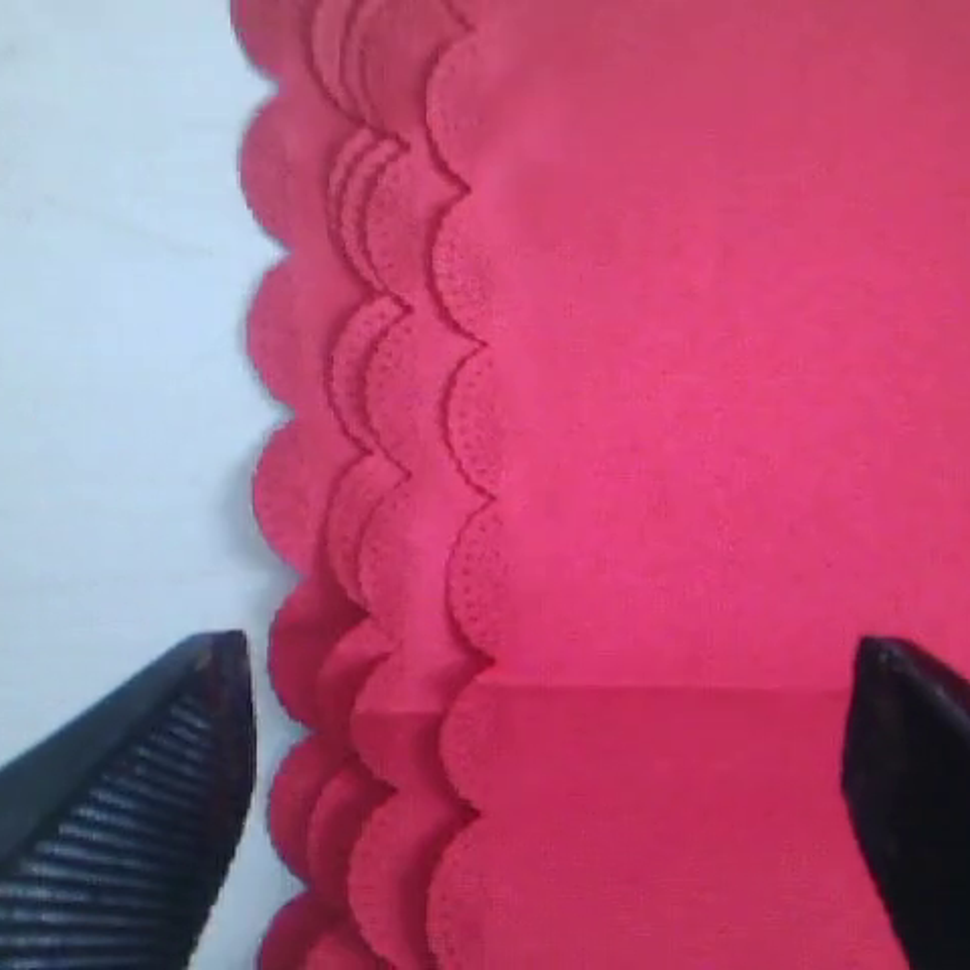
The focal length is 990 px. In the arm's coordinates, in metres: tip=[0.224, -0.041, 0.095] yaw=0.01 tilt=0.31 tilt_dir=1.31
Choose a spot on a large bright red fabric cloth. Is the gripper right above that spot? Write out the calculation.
Large bright red fabric cloth: at (797, 405)
Going straight down, the gripper lands at: (515, 555)
Gap right in the image ≈ 0.065 m
Gap up in the image ≈ 0.034 m
Image right, in the arm's axes = (cos(yaw), sin(yaw)) = (cos(0.01), sin(0.01)) = (1.000, 0.010)
Image up, in the arm's axes = (-sin(yaw), cos(yaw)) = (-0.010, 1.000)
Move = gap right × image right + gap up × image up = 0.065 × (1.000, 0.010) + 0.034 × (-0.010, 1.000) = (0.065, 0.035) m
Goal = tip + move = (0.224, -0.041) + (0.065, 0.035) = (0.289, -0.006) m
Length of the move = √(0.065² + 0.035²) = 0.074 m
Lined up (within 0.02 m)? 0.074 ≥ 0.02, so no
